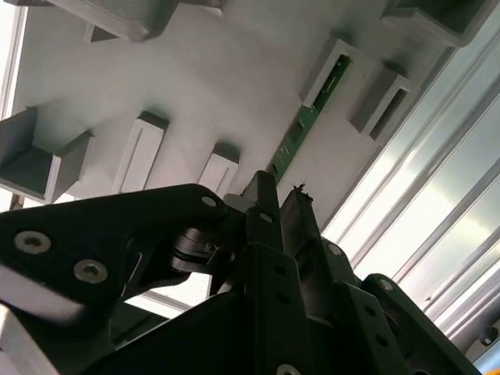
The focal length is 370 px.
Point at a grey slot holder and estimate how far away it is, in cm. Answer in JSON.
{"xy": [448, 20], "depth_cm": 16.5}
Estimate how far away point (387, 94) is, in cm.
18.9
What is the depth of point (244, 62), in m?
0.202
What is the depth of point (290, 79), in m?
0.206
